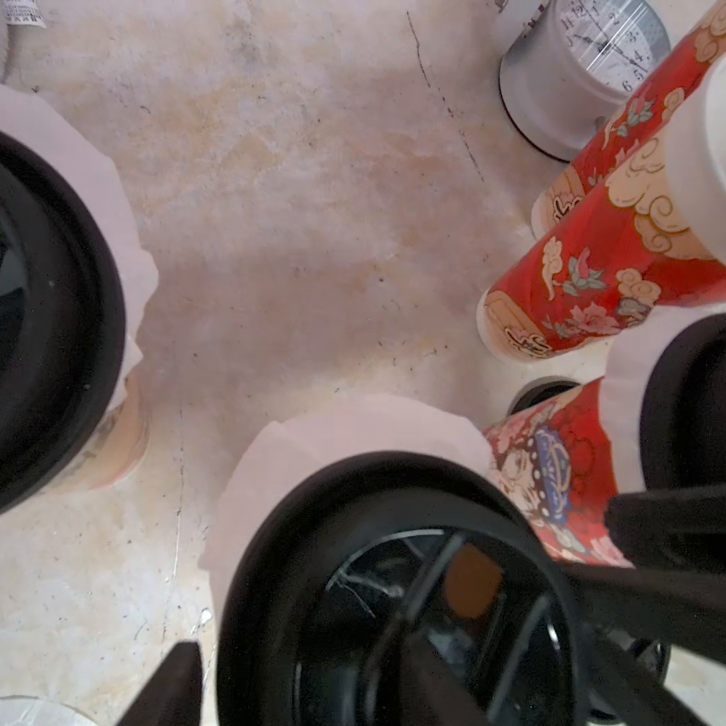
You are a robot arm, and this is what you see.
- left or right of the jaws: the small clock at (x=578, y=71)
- The answer is right.
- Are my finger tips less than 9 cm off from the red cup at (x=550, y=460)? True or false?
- False.
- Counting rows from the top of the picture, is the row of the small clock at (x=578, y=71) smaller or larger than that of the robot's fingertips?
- The row number is smaller for the small clock at (x=578, y=71).
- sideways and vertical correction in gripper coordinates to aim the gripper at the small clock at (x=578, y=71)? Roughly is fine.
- You'd move 8 in right and 5 in up.
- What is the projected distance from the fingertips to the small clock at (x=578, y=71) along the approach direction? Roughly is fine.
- Around 13 in to go.
